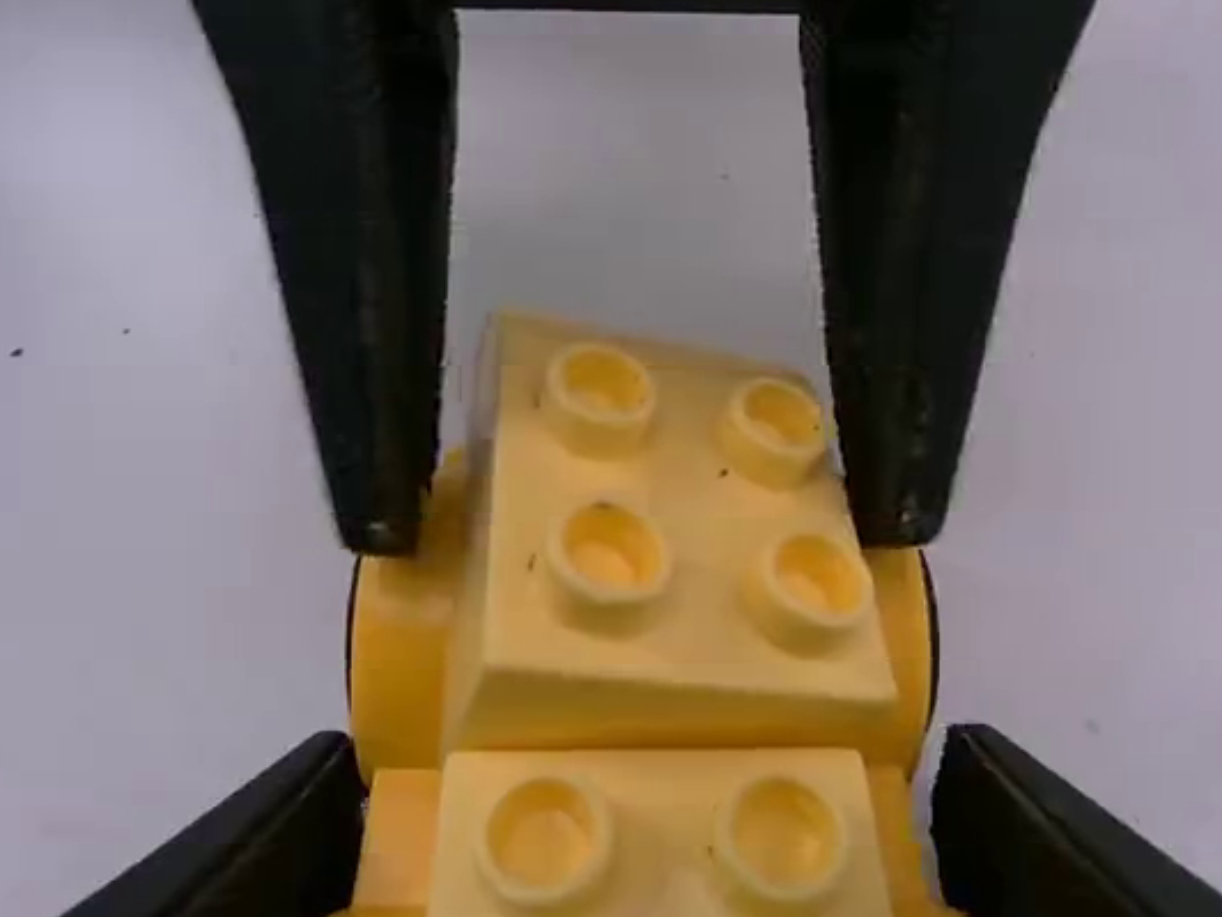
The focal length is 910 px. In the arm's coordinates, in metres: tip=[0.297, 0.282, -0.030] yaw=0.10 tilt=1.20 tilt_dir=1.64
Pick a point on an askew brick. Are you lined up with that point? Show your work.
Askew brick: at (669, 543)
Going straight down, the gripper lands at: (654, 780)
Offset right in the picture ≈ -0.001 m
Offset up in the picture ≈ 0.003 m
Picture right, in the arm's axes = (cos(yaw), sin(yaw)) = (cos(0.10), sin(0.10)) = (0.995, 0.100)
Picture up, in the arm's axes = (-sin(yaw), cos(yaw)) = (-0.100, 0.995)
Move = offset right · picture right + offset up · picture up = -0.001 · (0.995, 0.100) + 0.003 · (-0.100, 0.995) = (-0.001, 0.003) m
Goal = tip + move = (0.297, 0.282) + (-0.001, 0.003) = (0.296, 0.285) m
Length of the move = √((-0.001)² + 0.003²) = 0.003 m
Lined up (within 0.02 m)? 0.003 < 0.02, so yes
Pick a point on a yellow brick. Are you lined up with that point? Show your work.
Yellow brick: at (658, 874)
Going straight down, the gripper lands at: (654, 780)
Offset right in the picture ≈ -0.002 m
Offset up in the picture ≈ -0.018 m
Picture right, in the arm's axes = (cos(yaw), sin(yaw)) = (cos(0.10), sin(0.10)) = (0.995, 0.100)
Picture up, in the arm's axes = (-sin(yaw), cos(yaw)) = (-0.100, 0.995)
Move = offset right · picture right + offset up · picture up = -0.002 · (0.995, 0.100) + (-0.018) · (-0.100, 0.995) = (0.000, -0.018) m
Goal = tip + move = (0.297, 0.282) + (0.000, -0.018) = (0.297, 0.264) m
Length of the move = √(0.000² + (-0.018)²) = 0.018 m
Lined up (within 0.02 m)? 0.018 < 0.02, so yes
